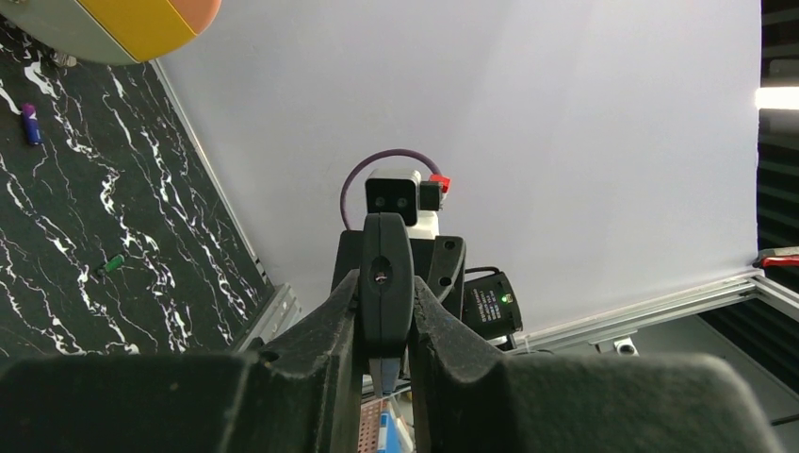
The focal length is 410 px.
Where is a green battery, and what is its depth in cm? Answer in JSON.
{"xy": [118, 259], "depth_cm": 47.0}
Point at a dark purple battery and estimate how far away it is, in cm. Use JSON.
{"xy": [28, 110], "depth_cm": 41.9}
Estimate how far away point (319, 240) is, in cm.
83.8
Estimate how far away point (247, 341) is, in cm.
68.0
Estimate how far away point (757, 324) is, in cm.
282.0
